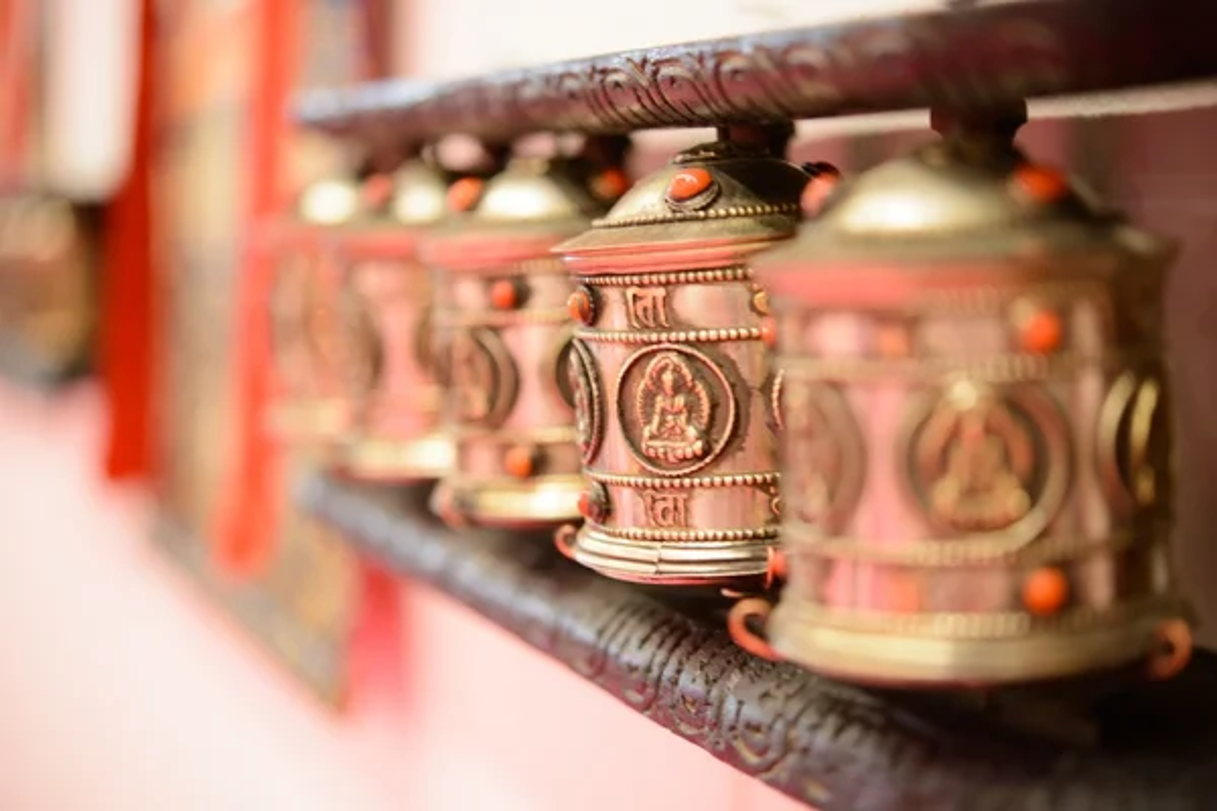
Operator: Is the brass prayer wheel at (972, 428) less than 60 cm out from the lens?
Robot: yes
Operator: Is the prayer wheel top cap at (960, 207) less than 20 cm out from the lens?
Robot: no
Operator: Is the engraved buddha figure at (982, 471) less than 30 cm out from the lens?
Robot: no
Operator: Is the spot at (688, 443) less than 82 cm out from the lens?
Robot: yes
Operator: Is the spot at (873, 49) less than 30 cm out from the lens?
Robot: no
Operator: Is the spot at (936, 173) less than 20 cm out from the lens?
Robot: no
